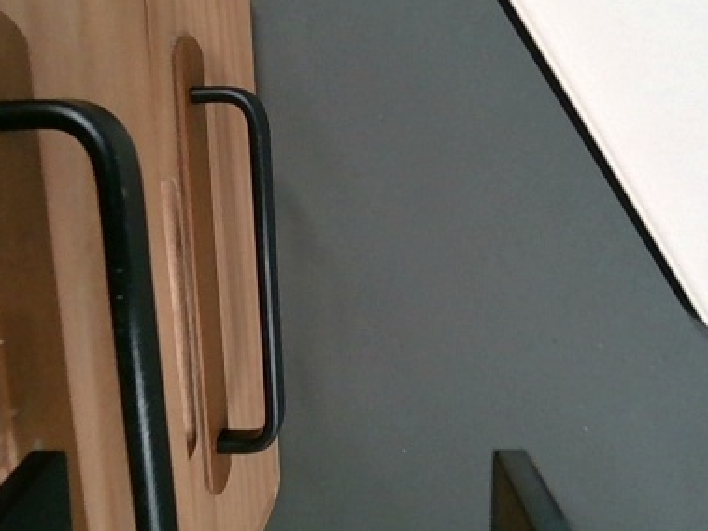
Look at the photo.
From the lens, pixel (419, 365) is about 466 mm away.
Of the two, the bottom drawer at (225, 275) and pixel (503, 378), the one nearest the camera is the bottom drawer at (225, 275).
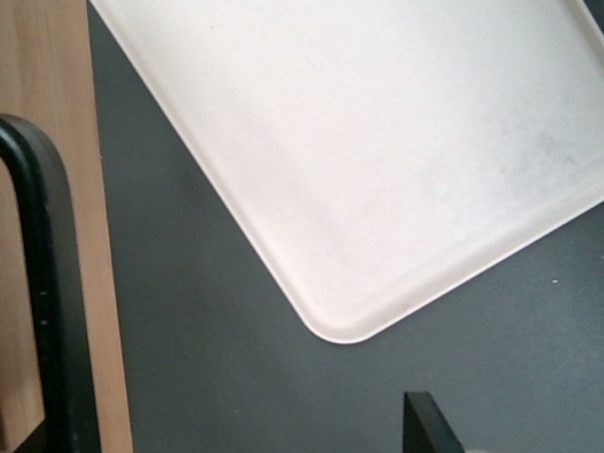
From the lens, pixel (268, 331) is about 396 mm away.
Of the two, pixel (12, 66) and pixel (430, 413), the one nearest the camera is pixel (430, 413).
